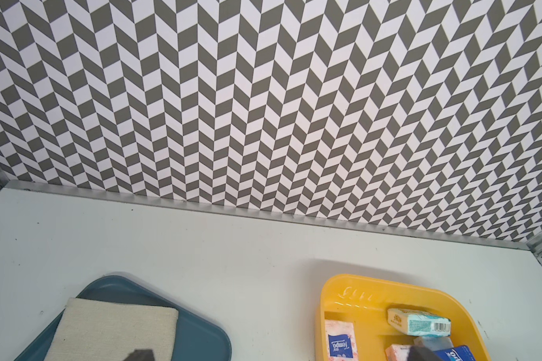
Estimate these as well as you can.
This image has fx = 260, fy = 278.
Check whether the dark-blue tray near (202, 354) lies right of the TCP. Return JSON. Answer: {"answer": false}
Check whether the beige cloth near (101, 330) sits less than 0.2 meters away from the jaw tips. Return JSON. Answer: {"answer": false}
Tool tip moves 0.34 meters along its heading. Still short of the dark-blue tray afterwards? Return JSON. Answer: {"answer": false}
